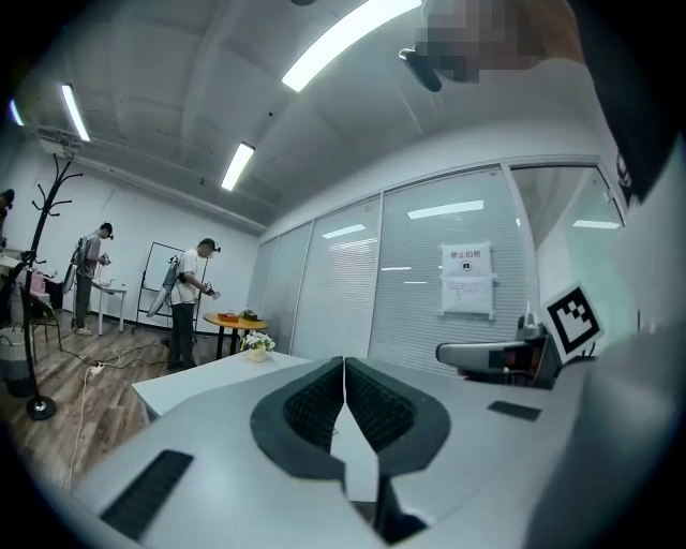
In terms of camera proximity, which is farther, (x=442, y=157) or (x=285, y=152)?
(x=285, y=152)

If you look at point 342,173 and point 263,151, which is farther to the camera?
point 263,151

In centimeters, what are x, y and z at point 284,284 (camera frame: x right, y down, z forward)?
(-91.2, 15.0, 245.1)

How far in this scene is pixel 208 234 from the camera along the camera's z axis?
3.091m

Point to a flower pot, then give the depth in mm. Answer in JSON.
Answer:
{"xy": [257, 344], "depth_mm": 988}

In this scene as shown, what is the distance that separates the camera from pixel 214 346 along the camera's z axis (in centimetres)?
258.7

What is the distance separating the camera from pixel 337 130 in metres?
1.936

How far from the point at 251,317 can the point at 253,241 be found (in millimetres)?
2288

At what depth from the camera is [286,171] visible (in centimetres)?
288.8

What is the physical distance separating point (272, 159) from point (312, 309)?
9.569ft

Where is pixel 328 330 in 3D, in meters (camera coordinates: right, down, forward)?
(-0.147, 0.577, 1.619)

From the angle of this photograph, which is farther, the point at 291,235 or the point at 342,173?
the point at 291,235

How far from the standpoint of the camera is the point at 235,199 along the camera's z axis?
333.7cm

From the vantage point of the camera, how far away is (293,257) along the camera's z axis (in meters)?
2.449

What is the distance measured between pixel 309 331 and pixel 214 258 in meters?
3.100

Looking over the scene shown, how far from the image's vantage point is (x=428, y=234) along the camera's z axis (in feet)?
3.721

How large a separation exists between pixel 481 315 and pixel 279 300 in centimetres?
250.9

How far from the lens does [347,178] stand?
1973mm
